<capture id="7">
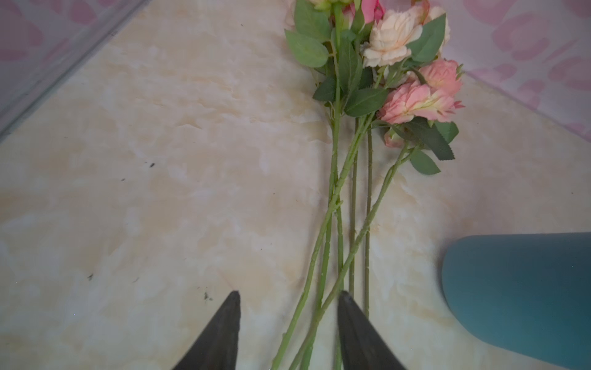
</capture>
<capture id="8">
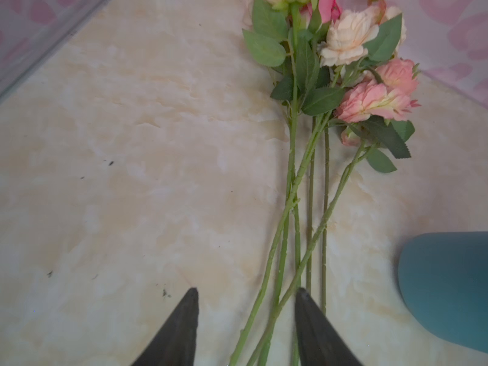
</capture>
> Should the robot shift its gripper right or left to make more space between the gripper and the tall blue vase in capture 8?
Left.
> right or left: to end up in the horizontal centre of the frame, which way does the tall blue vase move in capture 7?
Left.
